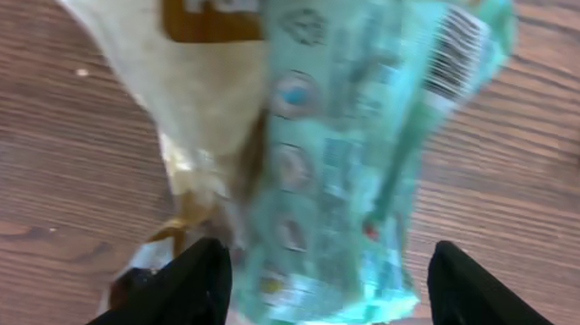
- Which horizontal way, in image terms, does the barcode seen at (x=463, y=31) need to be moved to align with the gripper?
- left
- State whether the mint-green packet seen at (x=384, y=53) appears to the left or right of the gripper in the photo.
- right
